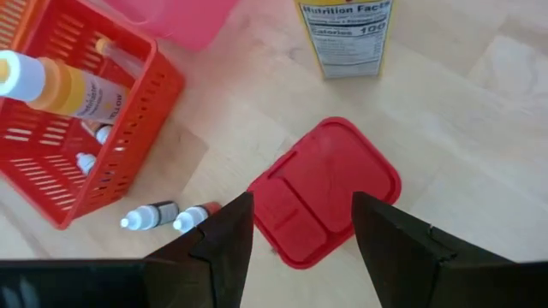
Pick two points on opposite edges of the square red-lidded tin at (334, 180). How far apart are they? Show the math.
Actual span: about 6.6 cm
Edge pixels: (264, 236), (375, 148)
Span in the image = sqrt((375 - 264)^2 + (236 - 148)^2) = 142 px
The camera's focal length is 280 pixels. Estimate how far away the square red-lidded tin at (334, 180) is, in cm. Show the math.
Distance = focal length * actual span / span in the image = 280 * 6.6 / 142 = 13.0 cm
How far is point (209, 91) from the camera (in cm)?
23.4
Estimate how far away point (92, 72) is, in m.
0.25
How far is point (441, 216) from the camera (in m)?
0.18
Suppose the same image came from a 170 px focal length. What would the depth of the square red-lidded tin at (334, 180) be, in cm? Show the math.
Distance = focal length * actual span / span in the image = 170 * 6.6 / 142 = 7.9 cm
